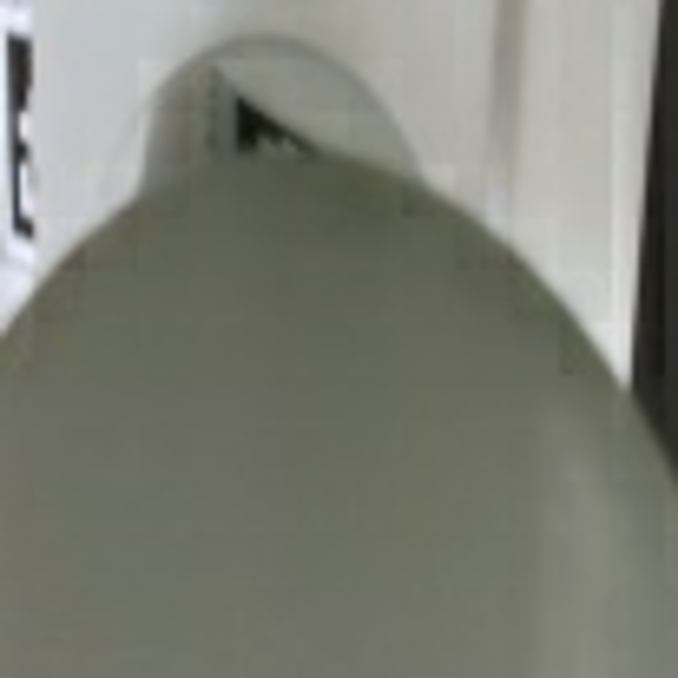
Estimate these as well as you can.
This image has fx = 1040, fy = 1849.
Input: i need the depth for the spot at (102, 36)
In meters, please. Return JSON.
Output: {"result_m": 0.117}
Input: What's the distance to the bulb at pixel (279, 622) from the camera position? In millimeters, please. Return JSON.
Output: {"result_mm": 66}
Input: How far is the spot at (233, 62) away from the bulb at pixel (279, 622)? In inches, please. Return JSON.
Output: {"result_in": 2.3}
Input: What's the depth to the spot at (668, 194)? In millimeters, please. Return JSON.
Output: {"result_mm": 204}
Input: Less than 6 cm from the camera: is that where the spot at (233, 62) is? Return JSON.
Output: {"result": false}
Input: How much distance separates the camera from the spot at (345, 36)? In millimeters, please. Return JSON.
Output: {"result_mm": 121}
